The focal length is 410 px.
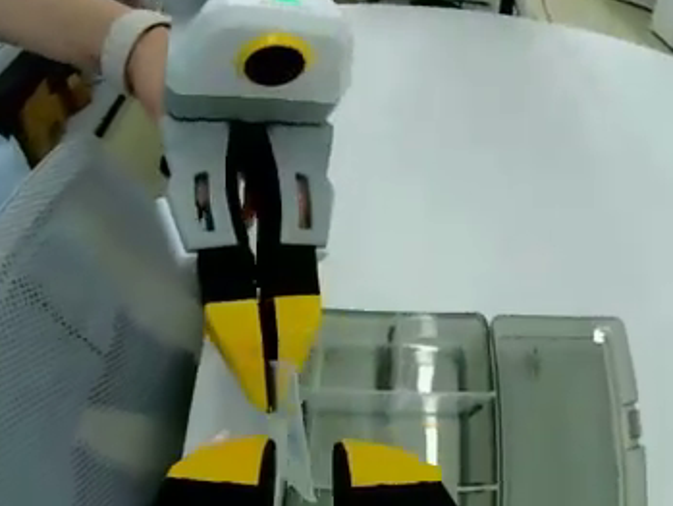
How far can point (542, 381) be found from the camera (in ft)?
0.77

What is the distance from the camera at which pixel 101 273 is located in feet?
0.84

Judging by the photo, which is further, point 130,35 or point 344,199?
point 344,199

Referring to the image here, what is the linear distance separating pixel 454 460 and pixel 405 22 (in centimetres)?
62.3

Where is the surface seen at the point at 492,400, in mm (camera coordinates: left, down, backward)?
(-92, 85, -214)

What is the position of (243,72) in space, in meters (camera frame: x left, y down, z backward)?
(0.033, -0.066, -0.137)

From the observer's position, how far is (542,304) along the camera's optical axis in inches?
11.58

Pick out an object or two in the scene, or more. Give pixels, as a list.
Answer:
- thin clear plastic divider [286,427]

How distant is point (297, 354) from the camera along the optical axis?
0.16 m

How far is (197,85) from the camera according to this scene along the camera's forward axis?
5.51 inches

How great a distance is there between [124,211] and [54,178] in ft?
0.20

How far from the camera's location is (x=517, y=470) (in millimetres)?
201

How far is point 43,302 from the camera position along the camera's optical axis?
0.21 meters

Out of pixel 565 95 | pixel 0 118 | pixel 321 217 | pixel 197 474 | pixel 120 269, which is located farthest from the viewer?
pixel 0 118

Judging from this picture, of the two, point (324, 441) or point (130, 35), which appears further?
point (324, 441)

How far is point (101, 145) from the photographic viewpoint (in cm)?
23.7

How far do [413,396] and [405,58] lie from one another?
1.462 feet

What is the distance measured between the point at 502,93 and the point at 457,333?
0.35 meters
